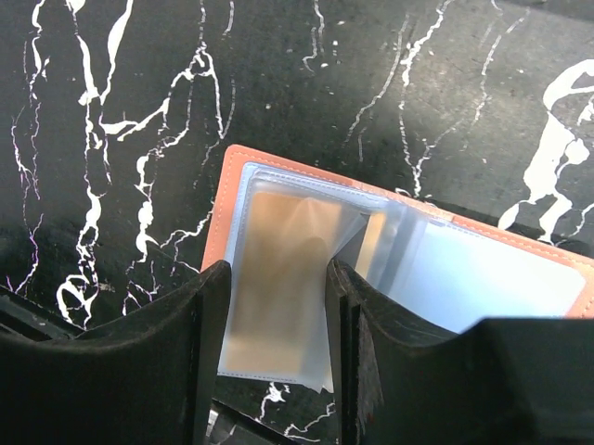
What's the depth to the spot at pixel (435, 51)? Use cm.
Somewhere near 13.7 centimeters.
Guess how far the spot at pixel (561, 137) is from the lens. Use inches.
I'd estimate 5.2 inches.
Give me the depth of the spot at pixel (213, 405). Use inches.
About 8.4 inches from the camera.
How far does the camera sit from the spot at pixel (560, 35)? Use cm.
The camera is 12.6 centimeters from the spot at pixel (560, 35).
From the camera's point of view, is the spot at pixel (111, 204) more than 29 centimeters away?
No.
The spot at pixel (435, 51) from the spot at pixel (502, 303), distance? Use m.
My estimate is 0.103 meters.
